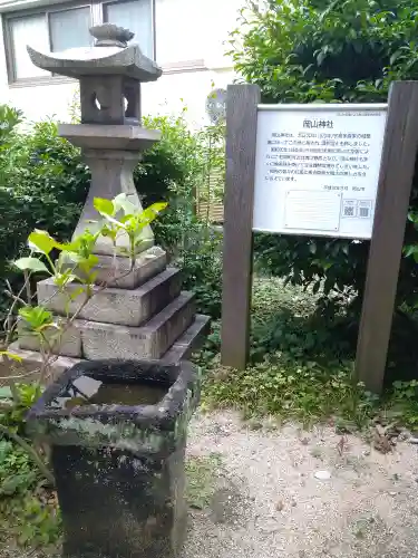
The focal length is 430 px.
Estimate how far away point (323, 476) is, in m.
2.201
